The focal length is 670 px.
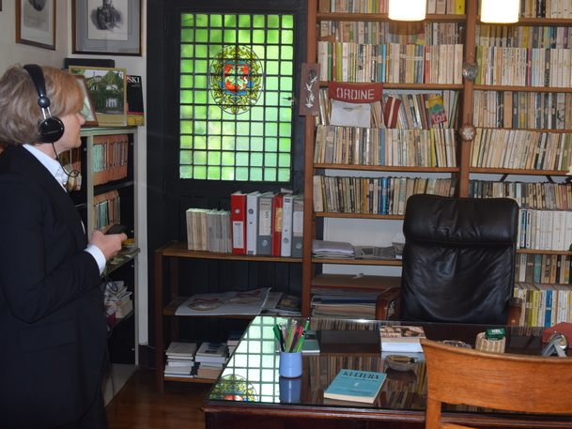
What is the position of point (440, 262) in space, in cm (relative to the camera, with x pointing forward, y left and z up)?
(293, -68, -21)

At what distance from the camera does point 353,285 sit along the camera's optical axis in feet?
11.9

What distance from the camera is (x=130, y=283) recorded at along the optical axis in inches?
152

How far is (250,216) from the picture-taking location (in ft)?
11.9

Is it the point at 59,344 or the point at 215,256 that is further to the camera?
the point at 215,256

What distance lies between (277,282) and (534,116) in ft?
5.66

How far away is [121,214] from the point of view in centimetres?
380

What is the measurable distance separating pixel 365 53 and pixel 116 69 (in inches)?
51.5

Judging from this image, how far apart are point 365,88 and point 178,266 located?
5.04 ft

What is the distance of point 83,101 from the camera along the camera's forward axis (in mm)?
1838

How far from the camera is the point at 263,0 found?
3783mm

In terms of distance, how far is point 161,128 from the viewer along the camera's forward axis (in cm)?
392

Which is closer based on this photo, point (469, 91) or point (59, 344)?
point (59, 344)

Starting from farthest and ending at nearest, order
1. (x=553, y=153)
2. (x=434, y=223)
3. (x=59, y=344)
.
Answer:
(x=553, y=153) → (x=434, y=223) → (x=59, y=344)

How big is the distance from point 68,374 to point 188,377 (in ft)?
6.55

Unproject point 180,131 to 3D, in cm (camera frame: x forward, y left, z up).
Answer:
(394, 61, 48)

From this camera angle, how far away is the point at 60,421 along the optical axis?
1.76 m

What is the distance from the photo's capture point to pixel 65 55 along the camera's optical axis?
12.6ft

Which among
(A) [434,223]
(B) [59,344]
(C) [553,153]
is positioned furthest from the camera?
(C) [553,153]

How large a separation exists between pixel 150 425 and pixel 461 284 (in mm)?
1619

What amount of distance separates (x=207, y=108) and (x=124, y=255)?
972 millimetres

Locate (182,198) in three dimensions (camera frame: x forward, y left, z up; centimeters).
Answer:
(399, 60, 9)

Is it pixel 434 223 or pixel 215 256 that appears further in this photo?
pixel 215 256
